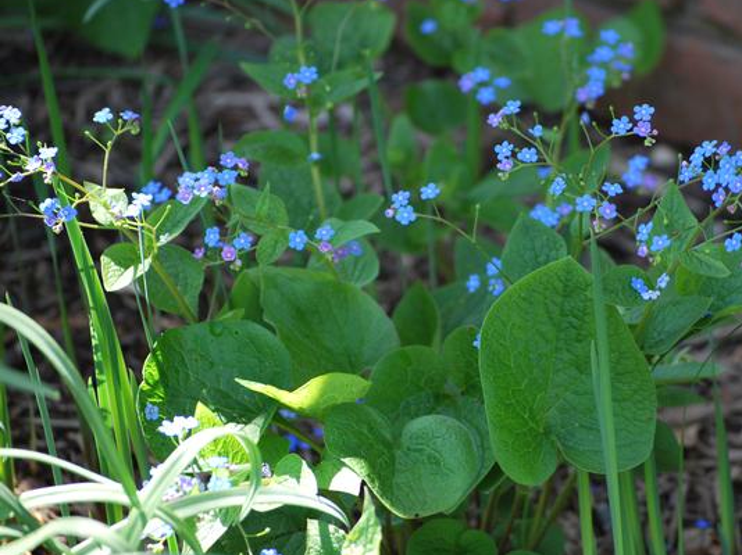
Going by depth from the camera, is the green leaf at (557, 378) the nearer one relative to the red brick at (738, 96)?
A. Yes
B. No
A.
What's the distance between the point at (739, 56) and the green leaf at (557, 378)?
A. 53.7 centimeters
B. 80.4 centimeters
A.
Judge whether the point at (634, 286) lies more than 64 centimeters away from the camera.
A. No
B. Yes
B.
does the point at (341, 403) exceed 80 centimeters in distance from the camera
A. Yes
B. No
A.
